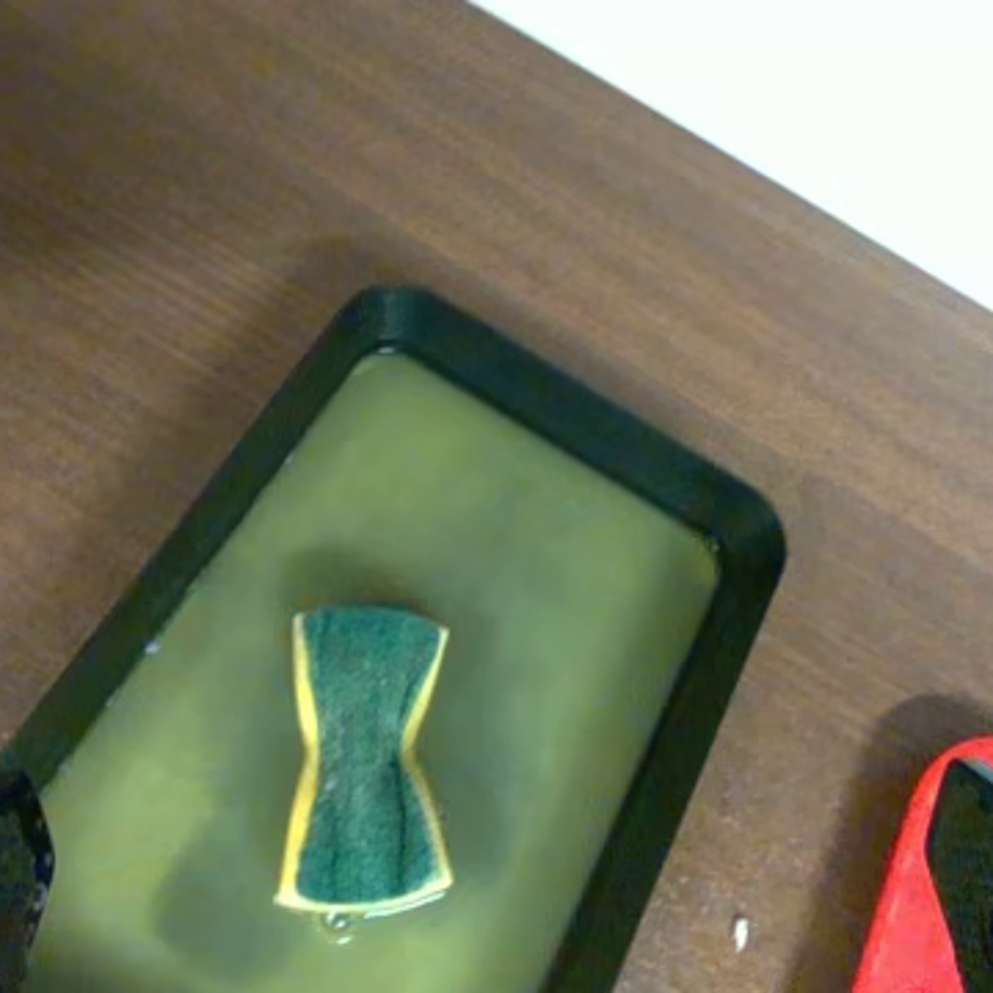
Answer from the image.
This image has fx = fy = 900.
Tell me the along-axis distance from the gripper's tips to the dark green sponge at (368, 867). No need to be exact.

12 centimetres

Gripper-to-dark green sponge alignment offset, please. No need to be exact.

4 centimetres left, then 15 centimetres down

